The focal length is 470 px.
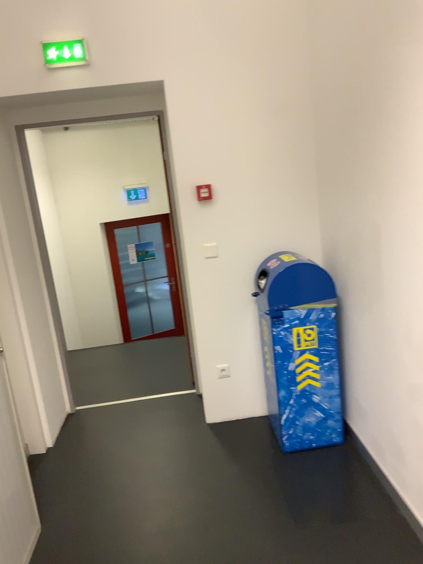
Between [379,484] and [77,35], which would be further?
[77,35]

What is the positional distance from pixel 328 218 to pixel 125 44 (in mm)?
1484

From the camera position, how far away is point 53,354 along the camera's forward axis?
10.4 ft

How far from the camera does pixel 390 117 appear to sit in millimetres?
1805

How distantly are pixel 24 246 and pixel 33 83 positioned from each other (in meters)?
0.95

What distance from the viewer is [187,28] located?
2.55 metres

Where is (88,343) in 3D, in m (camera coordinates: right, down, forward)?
(-1.27, 0.70, 4.85)

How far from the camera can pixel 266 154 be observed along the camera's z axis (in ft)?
8.95

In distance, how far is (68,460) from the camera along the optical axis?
2787 mm

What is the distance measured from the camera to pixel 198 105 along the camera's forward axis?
264 cm

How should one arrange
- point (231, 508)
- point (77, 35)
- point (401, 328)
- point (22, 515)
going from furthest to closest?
point (77, 35), point (231, 508), point (22, 515), point (401, 328)

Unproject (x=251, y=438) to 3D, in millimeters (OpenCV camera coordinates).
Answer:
(246, 985, 2836)

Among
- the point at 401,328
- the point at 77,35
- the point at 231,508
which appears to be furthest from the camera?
the point at 77,35

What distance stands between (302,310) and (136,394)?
5.49ft

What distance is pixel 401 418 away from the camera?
203 centimetres

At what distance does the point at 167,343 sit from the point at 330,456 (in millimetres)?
2346

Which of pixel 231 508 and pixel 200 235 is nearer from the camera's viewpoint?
pixel 231 508

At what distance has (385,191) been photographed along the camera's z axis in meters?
1.93

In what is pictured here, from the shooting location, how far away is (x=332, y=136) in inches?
98.1

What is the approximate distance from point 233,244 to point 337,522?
1.54 metres

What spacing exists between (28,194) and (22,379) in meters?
1.21

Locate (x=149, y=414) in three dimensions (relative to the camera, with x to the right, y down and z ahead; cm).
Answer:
(-42, 96, 324)

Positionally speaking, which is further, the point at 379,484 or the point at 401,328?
the point at 379,484
